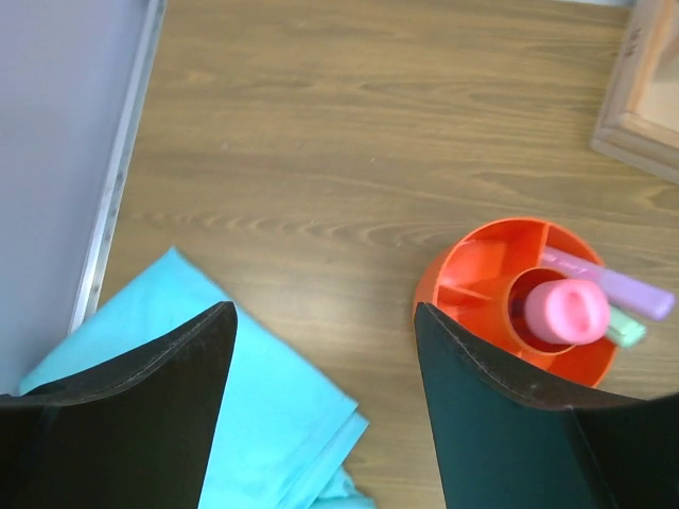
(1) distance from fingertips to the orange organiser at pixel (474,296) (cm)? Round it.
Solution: 20 cm.
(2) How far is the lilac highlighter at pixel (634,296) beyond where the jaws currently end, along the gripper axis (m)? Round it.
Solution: 0.09 m.
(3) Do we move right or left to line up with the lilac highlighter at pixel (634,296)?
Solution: Right.
